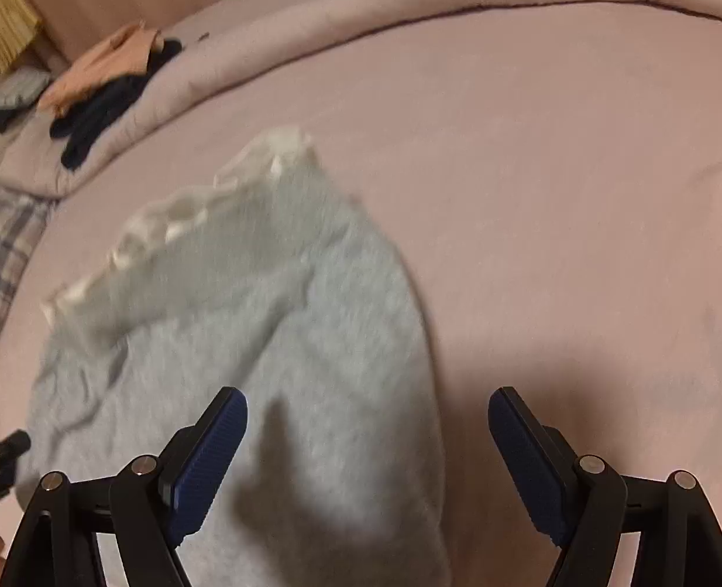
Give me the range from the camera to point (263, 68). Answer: about 432 mm
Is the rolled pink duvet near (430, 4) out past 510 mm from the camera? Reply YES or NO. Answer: NO
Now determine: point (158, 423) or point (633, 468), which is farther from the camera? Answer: point (158, 423)
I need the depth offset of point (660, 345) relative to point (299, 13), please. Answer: about -256 mm
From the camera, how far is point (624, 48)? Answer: about 221 mm
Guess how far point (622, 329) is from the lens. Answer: about 130 mm
